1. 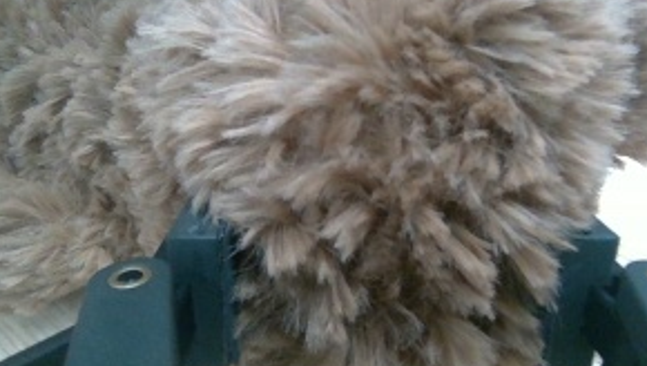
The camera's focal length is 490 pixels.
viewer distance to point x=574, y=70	6.5 centimetres.
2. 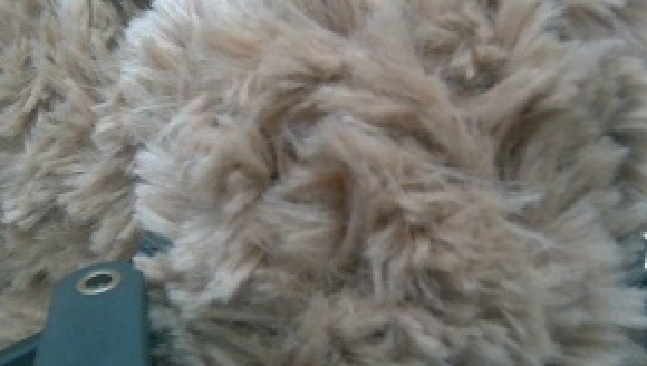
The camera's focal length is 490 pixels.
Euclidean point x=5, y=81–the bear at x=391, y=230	9.7 centimetres.
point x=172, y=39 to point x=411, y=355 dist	6.0 centimetres.
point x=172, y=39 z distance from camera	7.8 centimetres.
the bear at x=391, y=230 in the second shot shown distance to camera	6.4 centimetres.
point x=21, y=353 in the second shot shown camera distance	6.9 centimetres.
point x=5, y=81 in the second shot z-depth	10.9 centimetres.
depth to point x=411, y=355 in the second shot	6.4 centimetres.
